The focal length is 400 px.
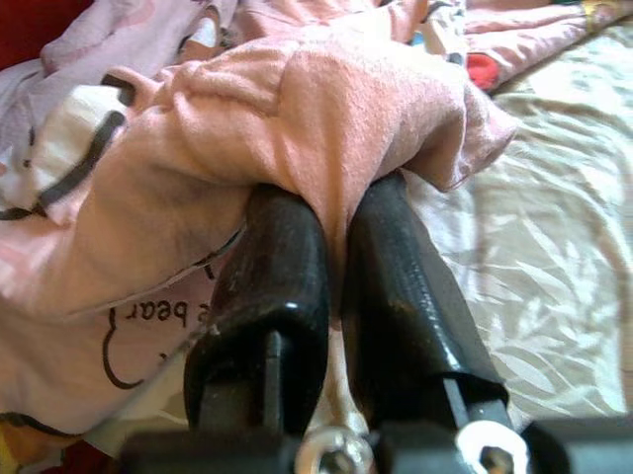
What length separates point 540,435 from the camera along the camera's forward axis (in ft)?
0.169

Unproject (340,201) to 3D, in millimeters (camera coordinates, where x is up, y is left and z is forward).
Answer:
(5, -4, 65)

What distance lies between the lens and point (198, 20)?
441 mm

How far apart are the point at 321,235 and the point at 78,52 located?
396 millimetres

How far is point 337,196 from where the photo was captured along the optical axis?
0.065 meters

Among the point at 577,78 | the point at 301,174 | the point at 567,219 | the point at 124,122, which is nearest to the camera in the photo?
the point at 301,174

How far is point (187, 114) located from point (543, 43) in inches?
19.06

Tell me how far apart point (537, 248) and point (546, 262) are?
0.046 ft

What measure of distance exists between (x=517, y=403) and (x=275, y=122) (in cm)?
30.5

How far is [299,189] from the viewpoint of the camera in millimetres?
67

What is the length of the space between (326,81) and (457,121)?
0.030 metres

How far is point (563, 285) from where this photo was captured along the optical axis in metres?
0.332

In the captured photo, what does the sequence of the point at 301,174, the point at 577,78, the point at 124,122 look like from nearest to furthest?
the point at 301,174 → the point at 124,122 → the point at 577,78

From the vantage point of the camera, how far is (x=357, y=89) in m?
0.068

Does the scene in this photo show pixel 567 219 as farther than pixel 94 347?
Yes

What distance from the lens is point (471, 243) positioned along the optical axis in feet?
1.153

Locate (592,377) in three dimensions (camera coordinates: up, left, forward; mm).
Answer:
(-112, -213, 298)

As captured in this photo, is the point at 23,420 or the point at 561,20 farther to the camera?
the point at 561,20

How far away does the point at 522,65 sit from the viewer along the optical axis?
1.401 ft

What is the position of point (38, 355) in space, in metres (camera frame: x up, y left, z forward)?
(-0.083, 0.185, 0.262)

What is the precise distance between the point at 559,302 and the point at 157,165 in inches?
13.50

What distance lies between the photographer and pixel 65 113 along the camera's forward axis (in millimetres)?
243
